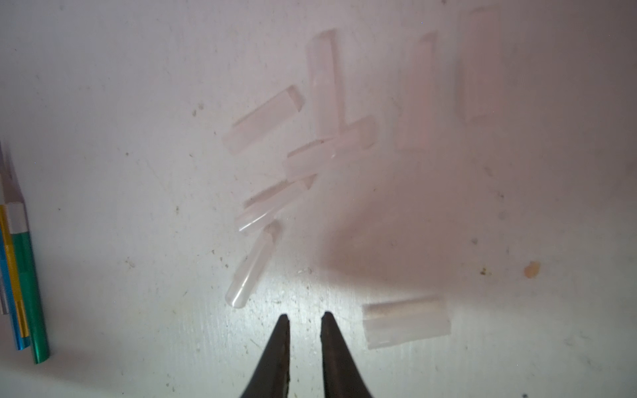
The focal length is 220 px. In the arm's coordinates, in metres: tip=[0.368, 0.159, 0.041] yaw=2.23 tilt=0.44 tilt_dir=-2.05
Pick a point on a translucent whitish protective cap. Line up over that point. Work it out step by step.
Translucent whitish protective cap: pixel (399, 322)
Spot straight below the gripper: (320, 291)
Gap right in the picture ≈ 0.042 m
Gap up in the picture ≈ -0.012 m
Picture right, in the arm's axes = (cos(yaw), sin(yaw)) = (cos(2.23), sin(2.23)) = (-0.612, 0.790)
Picture up, in the arm's axes = (-sin(yaw), cos(yaw)) = (-0.790, -0.612)
Move = gap right · picture right + gap up · picture up = 0.042 · (-0.612, 0.790) + (-0.012) · (-0.790, -0.612) = (-0.016, 0.041) m
New position = tip + move = (0.368, 0.159) + (-0.016, 0.041) = (0.352, 0.200) m
Length of the move = √((-0.016)² + 0.041²) = 0.044 m
Lined up to begin with (within 0.02 m)? 0.044 ≥ 0.02, so no
